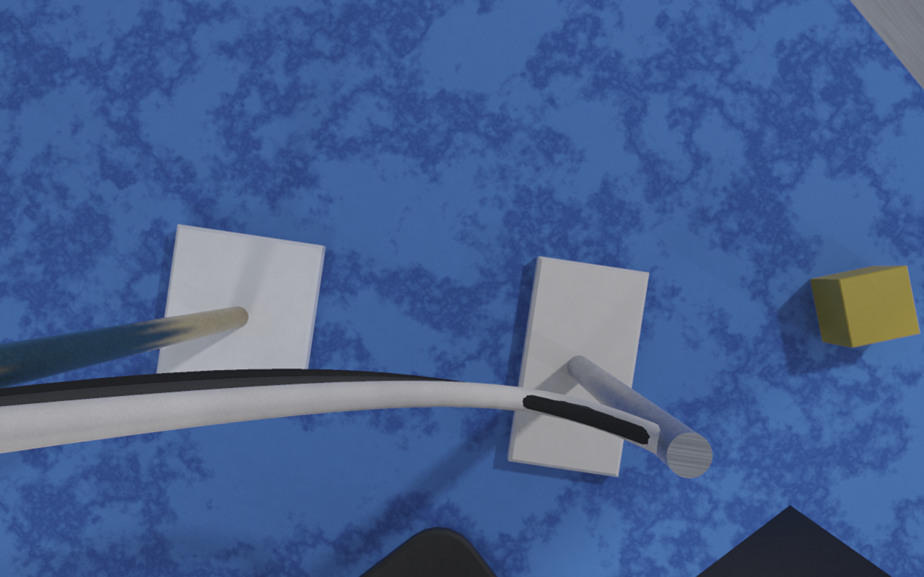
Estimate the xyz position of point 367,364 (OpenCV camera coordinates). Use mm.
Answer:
(-59, 47, 521)

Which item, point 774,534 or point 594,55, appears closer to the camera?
point 774,534

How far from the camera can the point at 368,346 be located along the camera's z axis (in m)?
0.521

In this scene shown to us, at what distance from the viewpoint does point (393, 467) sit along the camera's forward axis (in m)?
0.522

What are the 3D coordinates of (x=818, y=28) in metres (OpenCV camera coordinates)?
(0.221, -0.161, 0.518)

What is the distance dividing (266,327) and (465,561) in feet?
0.617

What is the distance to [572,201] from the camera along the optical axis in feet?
1.704

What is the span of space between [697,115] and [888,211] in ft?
0.437

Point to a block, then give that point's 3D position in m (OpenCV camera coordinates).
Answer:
[865,306], at (0.232, 0.010, 0.481)

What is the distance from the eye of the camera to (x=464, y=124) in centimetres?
51.8

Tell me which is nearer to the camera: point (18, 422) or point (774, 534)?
point (18, 422)

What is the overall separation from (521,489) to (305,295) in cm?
18.0

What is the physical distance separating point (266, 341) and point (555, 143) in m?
0.215

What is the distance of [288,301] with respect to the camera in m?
0.505

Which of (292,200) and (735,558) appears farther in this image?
(292,200)

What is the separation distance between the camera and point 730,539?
0.524 meters

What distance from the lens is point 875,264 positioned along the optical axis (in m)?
0.521

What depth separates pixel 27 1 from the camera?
0.516m
